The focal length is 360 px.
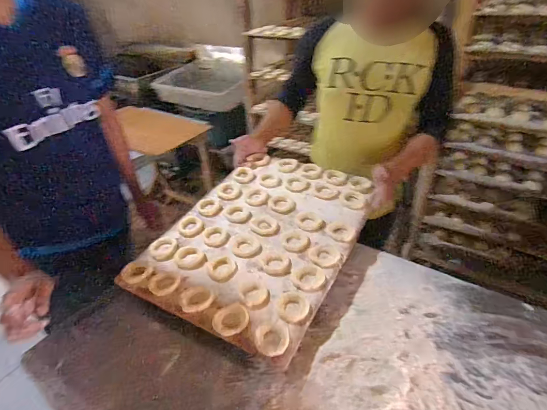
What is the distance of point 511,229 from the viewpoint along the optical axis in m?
1.567

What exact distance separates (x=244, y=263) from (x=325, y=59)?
0.651 m

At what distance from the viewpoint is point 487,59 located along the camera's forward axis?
4.627ft

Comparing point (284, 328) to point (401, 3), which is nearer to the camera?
point (284, 328)

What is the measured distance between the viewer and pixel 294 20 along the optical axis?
71.05 inches

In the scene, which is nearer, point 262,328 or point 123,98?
point 262,328

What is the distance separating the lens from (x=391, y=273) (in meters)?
0.773

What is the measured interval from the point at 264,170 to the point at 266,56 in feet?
3.304

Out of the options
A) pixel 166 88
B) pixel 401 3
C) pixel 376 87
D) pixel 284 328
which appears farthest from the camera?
pixel 166 88

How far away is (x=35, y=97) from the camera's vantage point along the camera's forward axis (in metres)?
0.801

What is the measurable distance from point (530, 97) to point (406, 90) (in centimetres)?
69.8

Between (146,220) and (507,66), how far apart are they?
1476 millimetres

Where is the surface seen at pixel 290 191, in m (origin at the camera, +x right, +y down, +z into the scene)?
(0.047, -0.037, 0.976)

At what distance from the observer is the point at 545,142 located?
4.501 ft

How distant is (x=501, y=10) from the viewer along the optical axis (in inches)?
49.27

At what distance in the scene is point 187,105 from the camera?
2324mm

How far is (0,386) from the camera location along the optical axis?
1565mm

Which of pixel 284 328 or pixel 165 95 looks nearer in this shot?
pixel 284 328

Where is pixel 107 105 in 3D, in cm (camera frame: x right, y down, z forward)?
(-47.4, -28.6, 102.9)

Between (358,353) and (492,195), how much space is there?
1.279 m

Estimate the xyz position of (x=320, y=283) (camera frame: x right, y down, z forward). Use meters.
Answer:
(0.095, 0.158, 0.726)

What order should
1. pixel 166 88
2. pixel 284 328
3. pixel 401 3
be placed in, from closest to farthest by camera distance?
pixel 284 328 < pixel 401 3 < pixel 166 88

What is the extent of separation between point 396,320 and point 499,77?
1.210 m
